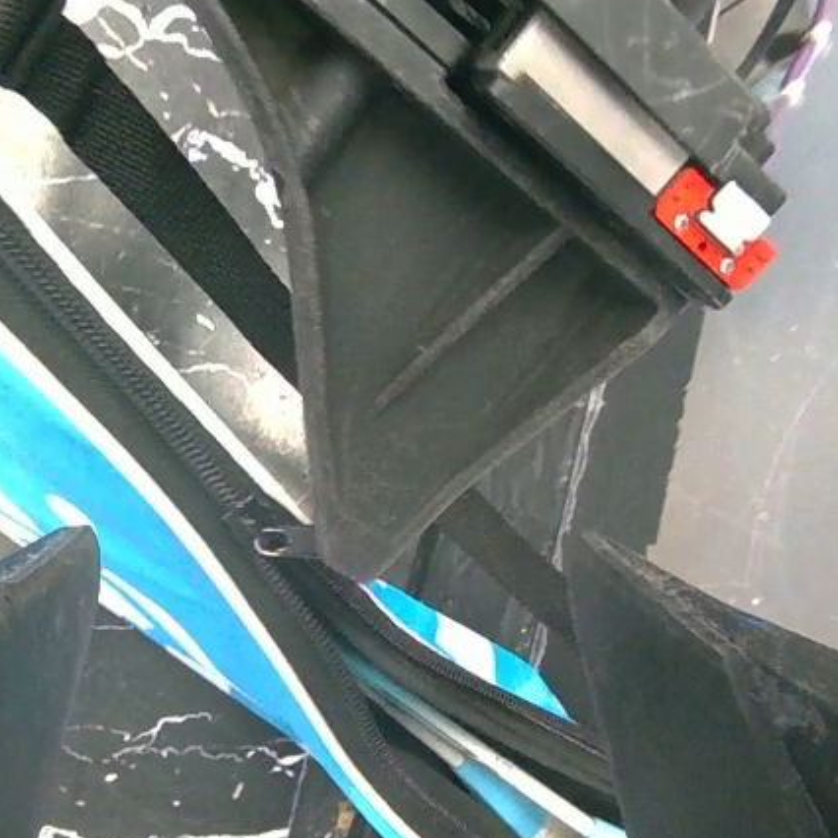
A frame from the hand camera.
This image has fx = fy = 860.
Q: With the camera looking straight north, which compass direction, west or east, leads from the black strap at 12,38 toward the zip at 152,400?
A: East
Q: If the robot's rightward approach in the camera view was meant to end in line with the black strap at 12,38, which error did it make, overshot or stopped short?
A: Overshot
